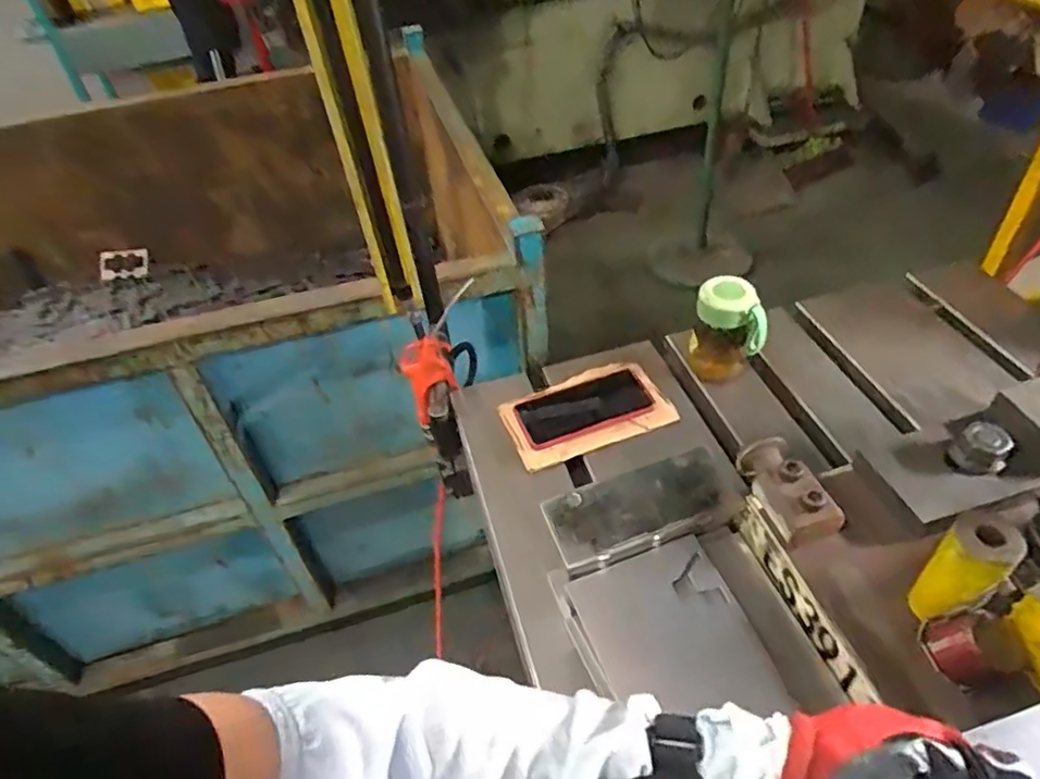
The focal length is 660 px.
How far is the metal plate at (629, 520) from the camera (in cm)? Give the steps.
Edge pixels: (553, 540), (723, 478)
Real size parallel to the image plane: about 15.7 cm
Size in the image = sqrt((723 - 553)^2 + (540 - 478)^2) = 181 px
Distance from the camera = focal length * real size / size in the image = 660 * 15.7 / 181 = 57.2 cm
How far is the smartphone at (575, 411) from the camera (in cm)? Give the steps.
Edge pixels: (524, 427), (644, 385)
Real size parallel to the image plane: about 15.8 cm
Size in the image = sqrt((644 - 524)^2 + (427 - 385)^2) = 127 px
Distance from the camera = focal length * real size / size in the image = 660 * 15.8 / 127 = 82.1 cm
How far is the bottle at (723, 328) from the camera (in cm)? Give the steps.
Edge pixels: (723, 275), (723, 381)
Real size parallel to the image plane: about 13.3 cm
Size in the image = 381 - 275 = 106 px
Distance from the camera = focal length * real size / size in the image = 660 * 13.3 / 106 = 82.8 cm
